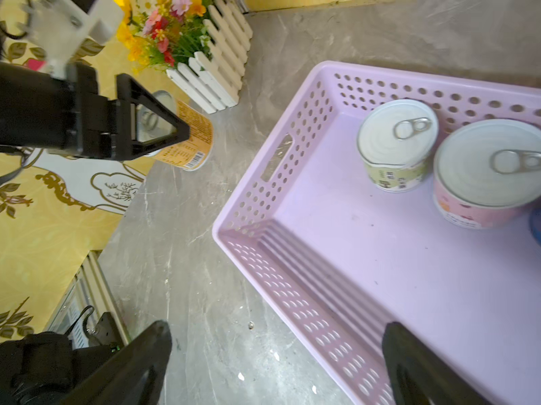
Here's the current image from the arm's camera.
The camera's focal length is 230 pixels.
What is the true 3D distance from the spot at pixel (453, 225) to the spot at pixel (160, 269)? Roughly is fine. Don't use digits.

four hundred seventy millimetres

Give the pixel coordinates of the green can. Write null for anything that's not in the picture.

(396, 140)

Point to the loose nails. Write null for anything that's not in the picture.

null

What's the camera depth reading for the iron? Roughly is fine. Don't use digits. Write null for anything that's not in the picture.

null

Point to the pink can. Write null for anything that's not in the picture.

(496, 176)

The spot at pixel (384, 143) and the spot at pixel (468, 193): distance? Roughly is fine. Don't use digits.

eighty-five millimetres

